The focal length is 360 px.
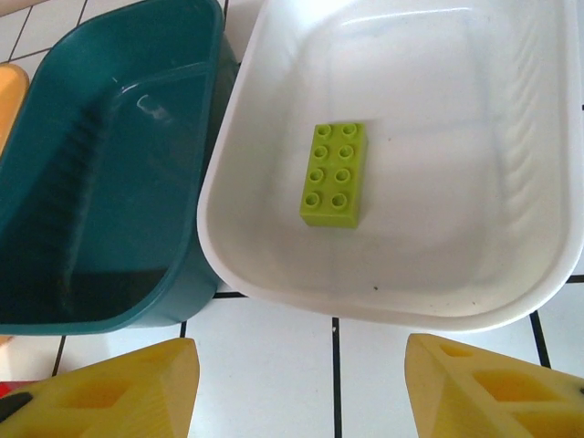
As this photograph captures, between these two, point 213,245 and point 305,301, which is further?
point 213,245

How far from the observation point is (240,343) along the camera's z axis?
0.712 ft

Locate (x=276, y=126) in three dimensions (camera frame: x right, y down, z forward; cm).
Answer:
(-1.0, -6.6, 24.7)

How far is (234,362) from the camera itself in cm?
21.3

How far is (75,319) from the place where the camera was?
9.97 inches

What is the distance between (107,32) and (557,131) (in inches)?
12.58

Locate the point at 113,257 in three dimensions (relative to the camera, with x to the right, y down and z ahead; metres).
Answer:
(-0.133, 0.026, 0.268)

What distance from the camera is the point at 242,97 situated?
0.674 feet

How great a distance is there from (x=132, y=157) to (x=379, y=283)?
227 mm

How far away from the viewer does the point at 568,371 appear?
0.164 meters

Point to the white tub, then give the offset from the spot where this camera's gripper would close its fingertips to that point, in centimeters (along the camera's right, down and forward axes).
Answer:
(438, 92), offset (9.5, -12.1, 14.4)

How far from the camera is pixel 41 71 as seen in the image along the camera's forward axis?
280 mm

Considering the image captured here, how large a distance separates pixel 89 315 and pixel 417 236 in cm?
22.7

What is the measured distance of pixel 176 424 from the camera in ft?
0.257

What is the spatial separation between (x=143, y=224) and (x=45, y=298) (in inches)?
3.34

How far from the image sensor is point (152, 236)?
0.264 meters

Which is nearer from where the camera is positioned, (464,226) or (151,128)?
(464,226)

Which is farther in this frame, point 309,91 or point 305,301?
point 309,91
